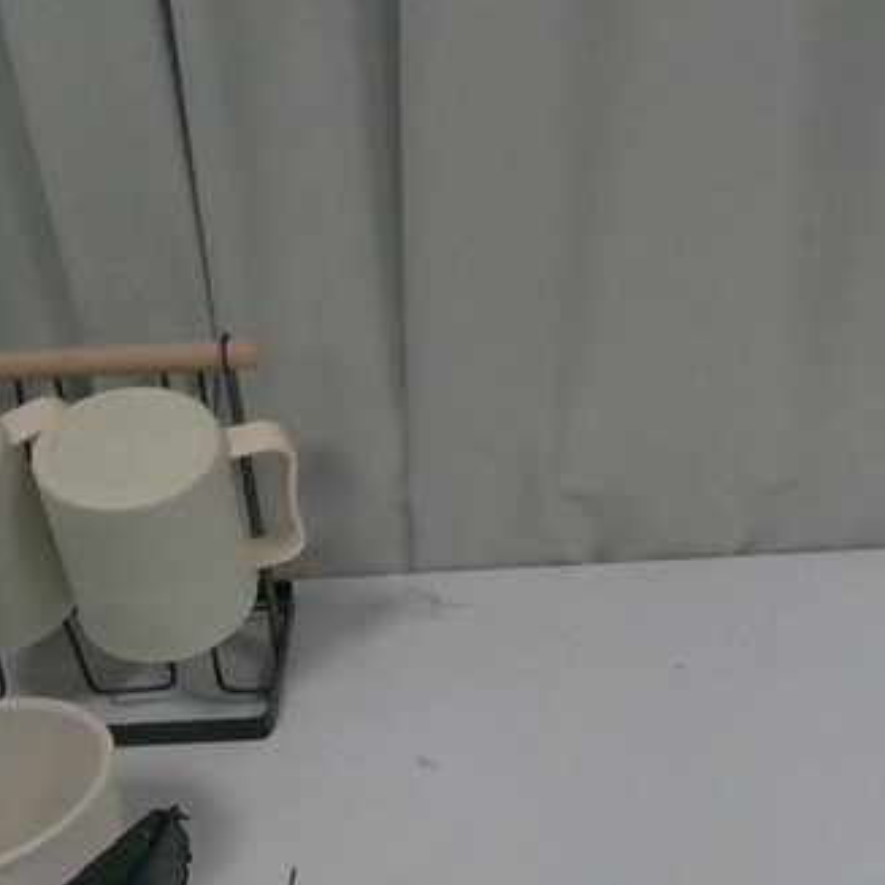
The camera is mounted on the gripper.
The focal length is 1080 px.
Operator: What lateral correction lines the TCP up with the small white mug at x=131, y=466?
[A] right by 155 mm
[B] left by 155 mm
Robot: B
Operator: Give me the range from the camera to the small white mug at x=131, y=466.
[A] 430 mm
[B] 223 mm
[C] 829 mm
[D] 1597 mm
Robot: A
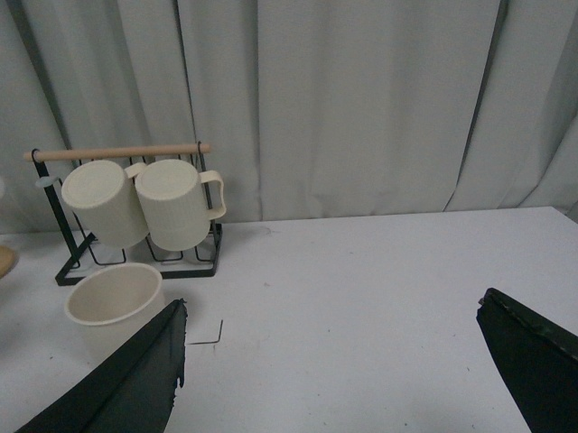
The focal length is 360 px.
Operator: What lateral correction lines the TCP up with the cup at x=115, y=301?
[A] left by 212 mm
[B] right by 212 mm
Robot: A
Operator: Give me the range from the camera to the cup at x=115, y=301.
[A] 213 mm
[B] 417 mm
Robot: B
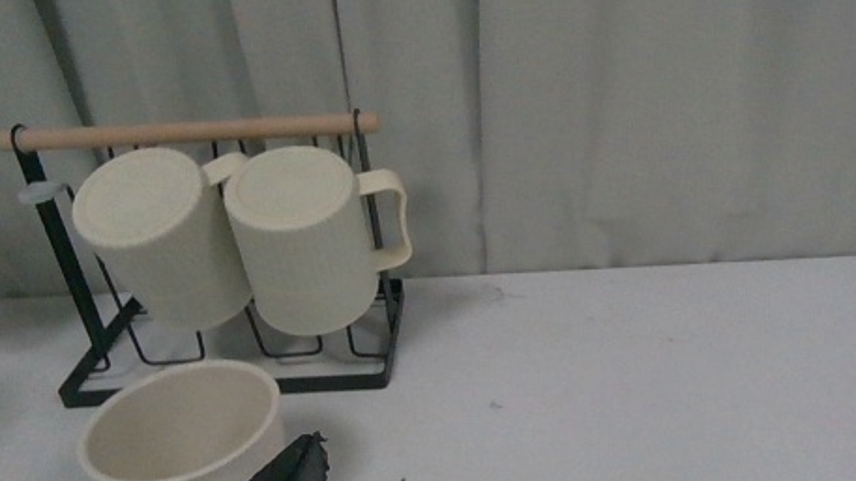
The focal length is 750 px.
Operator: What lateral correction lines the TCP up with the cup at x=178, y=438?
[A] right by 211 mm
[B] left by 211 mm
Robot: B
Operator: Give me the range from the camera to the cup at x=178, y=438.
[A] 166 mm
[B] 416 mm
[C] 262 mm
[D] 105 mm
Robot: B
